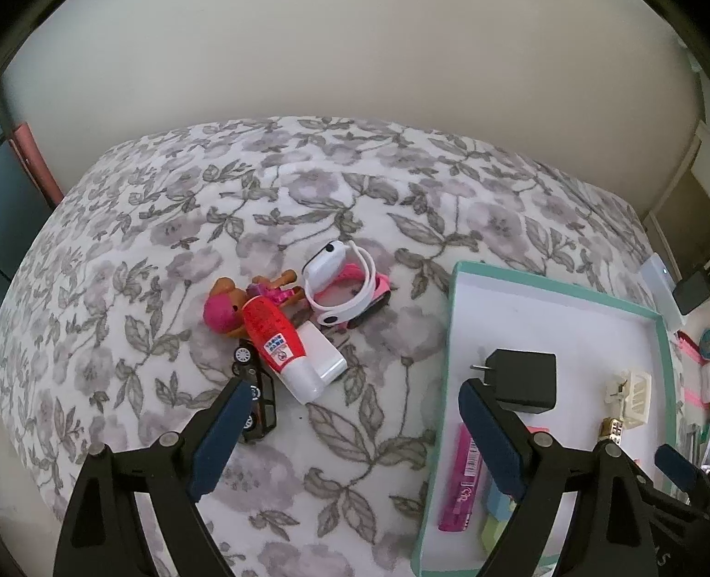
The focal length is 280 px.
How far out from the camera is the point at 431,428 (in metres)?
0.175

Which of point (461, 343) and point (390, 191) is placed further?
point (390, 191)

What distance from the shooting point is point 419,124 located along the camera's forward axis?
407mm

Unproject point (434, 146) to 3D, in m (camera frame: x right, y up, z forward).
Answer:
(0.112, 0.202, 0.354)

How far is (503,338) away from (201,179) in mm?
410

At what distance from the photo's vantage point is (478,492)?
14.0 centimetres

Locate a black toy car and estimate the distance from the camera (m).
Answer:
[261, 405], 0.161 m

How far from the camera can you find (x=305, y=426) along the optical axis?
0.581 ft

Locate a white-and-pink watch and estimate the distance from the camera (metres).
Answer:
(341, 283), 0.238 metres

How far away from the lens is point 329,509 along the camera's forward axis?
146mm

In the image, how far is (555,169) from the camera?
349 mm

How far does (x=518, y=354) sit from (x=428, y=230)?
0.147m

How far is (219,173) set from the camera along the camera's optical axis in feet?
1.105

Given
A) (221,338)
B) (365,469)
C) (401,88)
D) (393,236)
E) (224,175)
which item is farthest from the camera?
(401,88)

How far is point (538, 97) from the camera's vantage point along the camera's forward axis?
0.303 m

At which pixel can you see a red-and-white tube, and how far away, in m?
(277, 347), 0.160 m

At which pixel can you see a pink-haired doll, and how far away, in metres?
(224, 311), 0.190 metres

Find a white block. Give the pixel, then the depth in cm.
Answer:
(327,354), 17.9 cm

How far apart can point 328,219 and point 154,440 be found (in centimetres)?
26.2

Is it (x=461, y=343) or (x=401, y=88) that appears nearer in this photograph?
(x=461, y=343)

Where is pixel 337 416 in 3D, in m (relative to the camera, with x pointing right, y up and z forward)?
(-0.012, -0.088, 0.181)

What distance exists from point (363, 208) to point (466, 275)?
0.415ft
